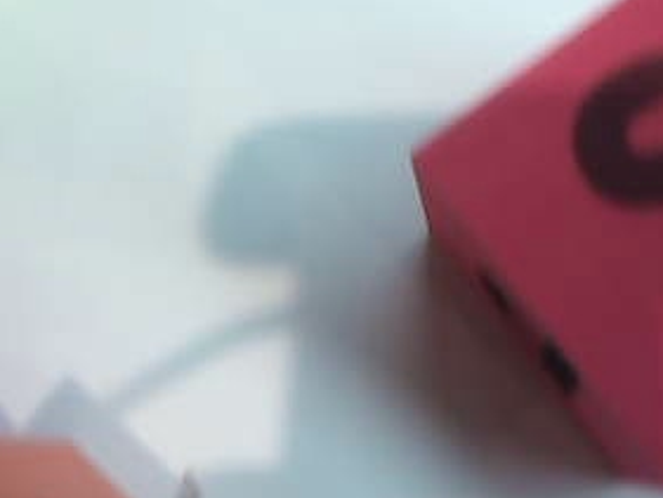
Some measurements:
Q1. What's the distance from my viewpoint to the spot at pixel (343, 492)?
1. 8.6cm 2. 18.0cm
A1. 2.

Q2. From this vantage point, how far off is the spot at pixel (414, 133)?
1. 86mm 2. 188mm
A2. 2.

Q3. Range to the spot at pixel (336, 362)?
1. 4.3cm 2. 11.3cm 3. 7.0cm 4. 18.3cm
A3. 4.

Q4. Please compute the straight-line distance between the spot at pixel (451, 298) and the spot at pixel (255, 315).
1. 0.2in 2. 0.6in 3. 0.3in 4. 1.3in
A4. 4.

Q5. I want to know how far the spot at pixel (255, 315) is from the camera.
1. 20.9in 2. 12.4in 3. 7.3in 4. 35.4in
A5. 3.

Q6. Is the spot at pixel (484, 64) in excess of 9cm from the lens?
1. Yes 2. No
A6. 1.

